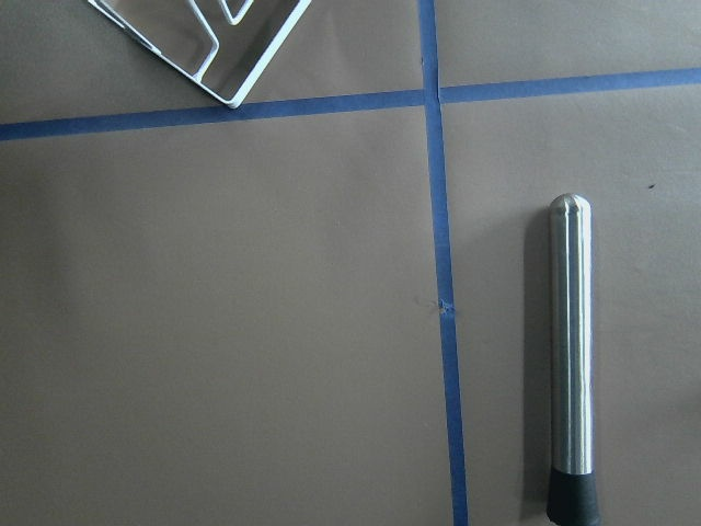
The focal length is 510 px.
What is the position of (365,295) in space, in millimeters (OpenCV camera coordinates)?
(9, 19, 322)

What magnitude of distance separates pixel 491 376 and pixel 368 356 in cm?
8.0

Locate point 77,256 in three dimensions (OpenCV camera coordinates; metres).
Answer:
(-0.169, -0.006, 0.315)

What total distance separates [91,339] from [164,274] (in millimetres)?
62

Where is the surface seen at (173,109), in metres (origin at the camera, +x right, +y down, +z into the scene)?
(-0.108, -0.095, 0.310)

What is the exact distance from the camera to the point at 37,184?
1.021 ft

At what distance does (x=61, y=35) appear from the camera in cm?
30.5

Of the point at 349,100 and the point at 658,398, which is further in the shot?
the point at 658,398

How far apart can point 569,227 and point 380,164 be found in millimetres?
120

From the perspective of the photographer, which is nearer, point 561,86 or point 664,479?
point 561,86

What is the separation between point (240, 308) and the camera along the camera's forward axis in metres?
0.32

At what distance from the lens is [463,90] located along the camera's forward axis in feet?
1.03

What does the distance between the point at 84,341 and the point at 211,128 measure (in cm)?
15.5

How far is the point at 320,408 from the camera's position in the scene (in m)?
0.33

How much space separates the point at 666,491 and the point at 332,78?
347 mm

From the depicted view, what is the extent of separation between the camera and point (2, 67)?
0.30 m

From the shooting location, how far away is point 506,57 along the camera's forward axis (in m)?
0.31

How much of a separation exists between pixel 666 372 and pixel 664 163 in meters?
0.14

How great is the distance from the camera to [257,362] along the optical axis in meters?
0.32

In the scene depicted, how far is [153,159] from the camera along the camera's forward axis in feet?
1.02

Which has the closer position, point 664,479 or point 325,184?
point 325,184
